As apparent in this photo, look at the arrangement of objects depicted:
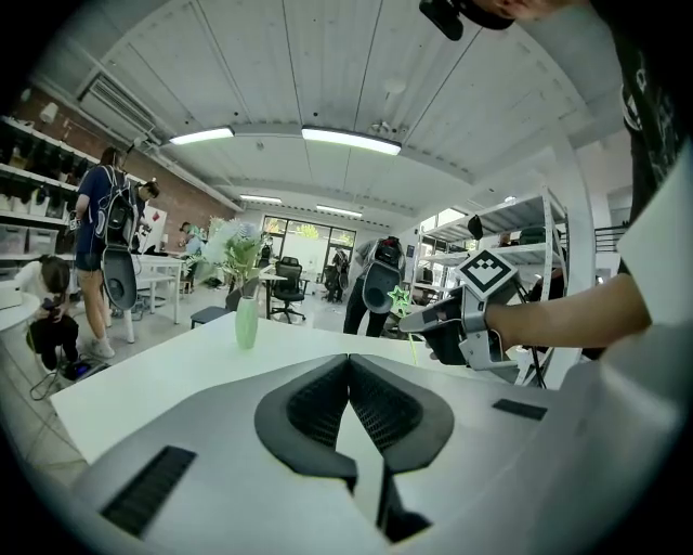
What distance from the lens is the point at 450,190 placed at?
310.4 cm

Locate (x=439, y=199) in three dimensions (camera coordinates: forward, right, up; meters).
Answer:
(3.683, 2.367, 1.968)

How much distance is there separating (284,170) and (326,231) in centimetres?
246.9

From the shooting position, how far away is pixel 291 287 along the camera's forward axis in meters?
3.489

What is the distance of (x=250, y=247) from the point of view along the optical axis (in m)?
0.361

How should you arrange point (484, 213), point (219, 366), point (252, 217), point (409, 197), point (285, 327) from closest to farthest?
point (219, 366)
point (285, 327)
point (484, 213)
point (409, 197)
point (252, 217)

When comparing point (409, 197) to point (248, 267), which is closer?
point (248, 267)

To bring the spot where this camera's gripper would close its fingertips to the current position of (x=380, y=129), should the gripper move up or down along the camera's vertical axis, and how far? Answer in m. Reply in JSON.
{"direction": "up", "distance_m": 1.912}

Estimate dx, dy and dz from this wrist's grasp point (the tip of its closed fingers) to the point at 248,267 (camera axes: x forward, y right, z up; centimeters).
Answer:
(27.3, -26.1, 7.7)

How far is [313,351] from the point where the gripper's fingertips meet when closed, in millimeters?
459

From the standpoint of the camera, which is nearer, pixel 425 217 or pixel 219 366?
pixel 219 366

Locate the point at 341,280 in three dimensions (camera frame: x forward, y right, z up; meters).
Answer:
(5.356, -0.183, -0.131)

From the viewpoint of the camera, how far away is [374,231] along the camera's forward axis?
5.889 meters

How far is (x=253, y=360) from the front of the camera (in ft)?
1.233

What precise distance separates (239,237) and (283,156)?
3865 millimetres

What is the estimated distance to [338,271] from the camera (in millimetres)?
5345

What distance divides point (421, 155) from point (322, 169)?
2237 millimetres

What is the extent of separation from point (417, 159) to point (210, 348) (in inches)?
127.91

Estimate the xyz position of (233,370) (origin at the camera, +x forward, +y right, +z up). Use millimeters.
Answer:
(311, -269, -223)

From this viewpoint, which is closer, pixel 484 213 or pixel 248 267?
pixel 248 267

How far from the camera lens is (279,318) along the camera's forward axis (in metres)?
3.091

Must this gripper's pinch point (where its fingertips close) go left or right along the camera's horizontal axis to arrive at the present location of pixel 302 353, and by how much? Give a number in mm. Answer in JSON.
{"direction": "left", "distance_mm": 147}

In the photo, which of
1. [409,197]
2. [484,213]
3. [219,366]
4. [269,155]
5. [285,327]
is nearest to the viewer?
[219,366]

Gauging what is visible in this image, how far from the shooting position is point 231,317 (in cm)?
60.4

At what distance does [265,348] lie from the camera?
17.71 inches

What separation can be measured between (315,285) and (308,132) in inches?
179.35

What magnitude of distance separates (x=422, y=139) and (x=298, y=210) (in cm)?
462.3
